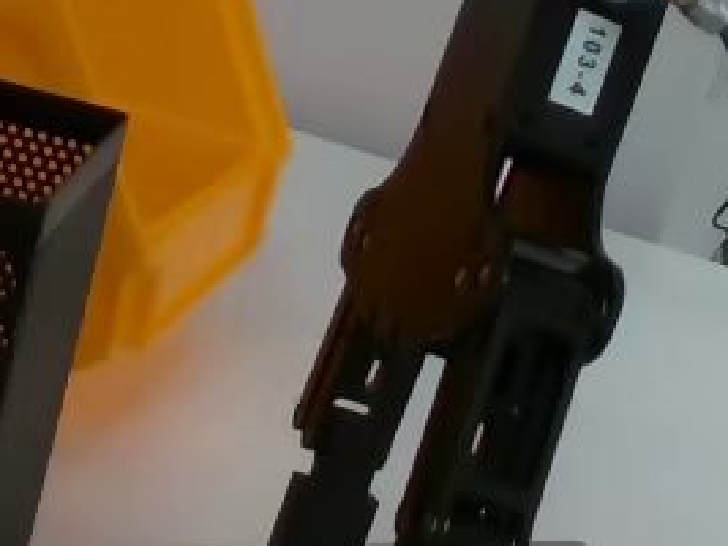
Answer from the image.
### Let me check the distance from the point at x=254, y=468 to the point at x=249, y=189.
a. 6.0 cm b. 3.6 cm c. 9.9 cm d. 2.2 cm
c

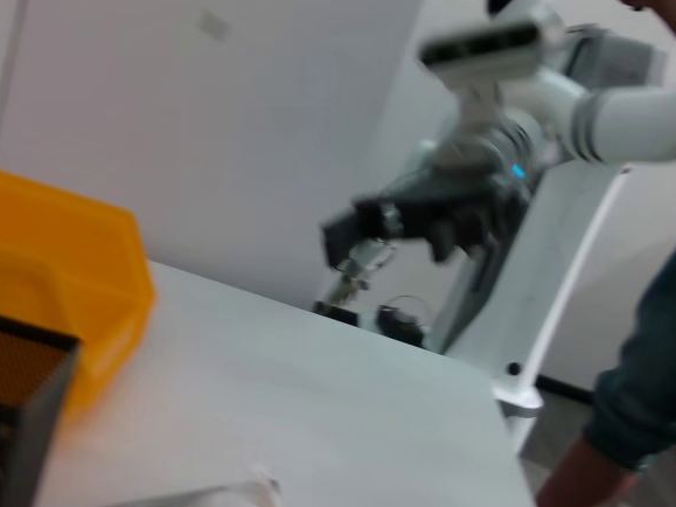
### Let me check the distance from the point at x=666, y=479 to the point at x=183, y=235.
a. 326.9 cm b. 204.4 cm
b

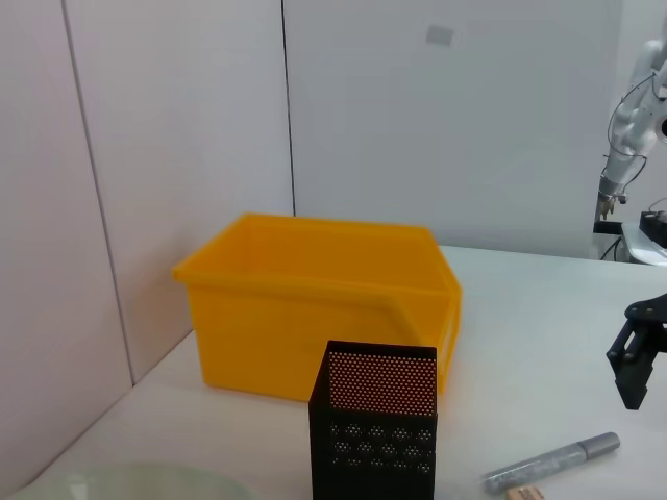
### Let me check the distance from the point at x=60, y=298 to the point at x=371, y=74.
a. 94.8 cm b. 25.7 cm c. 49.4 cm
c

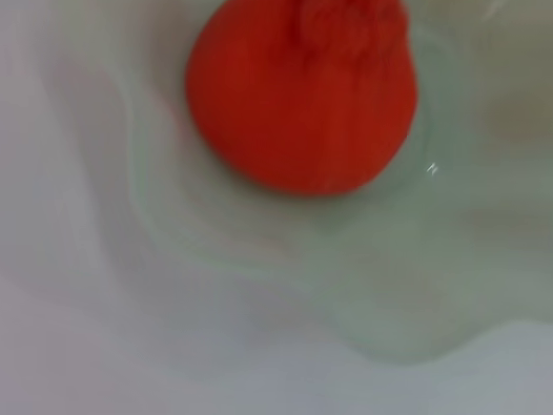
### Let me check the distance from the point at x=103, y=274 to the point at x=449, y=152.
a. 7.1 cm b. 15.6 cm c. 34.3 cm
b

